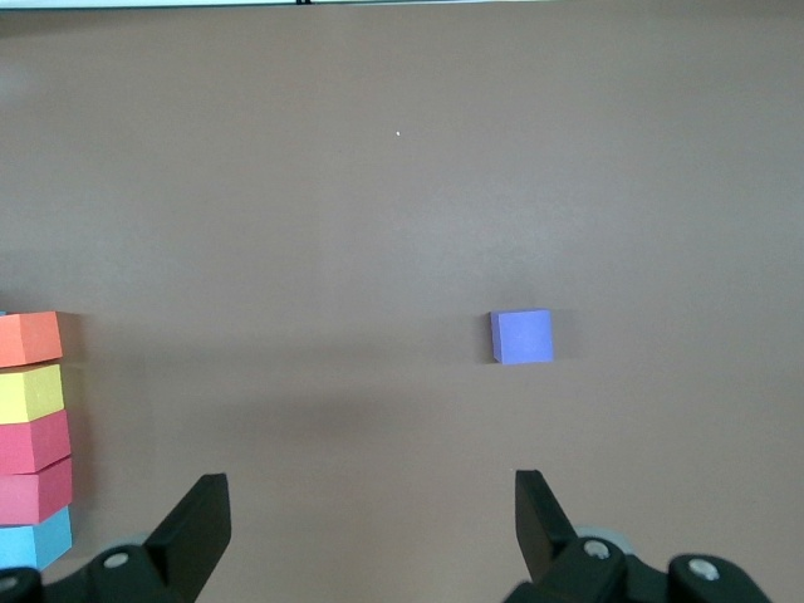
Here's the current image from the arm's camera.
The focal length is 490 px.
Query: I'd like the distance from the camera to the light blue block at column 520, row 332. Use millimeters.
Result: 564 millimeters
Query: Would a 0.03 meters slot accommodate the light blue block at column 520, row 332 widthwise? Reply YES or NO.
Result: NO
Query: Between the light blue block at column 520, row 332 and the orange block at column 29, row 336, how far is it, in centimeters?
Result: 58.2 centimeters
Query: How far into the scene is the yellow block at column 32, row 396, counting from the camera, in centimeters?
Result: 57.8 centimeters
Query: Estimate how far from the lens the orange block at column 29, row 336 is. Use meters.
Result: 0.574 meters
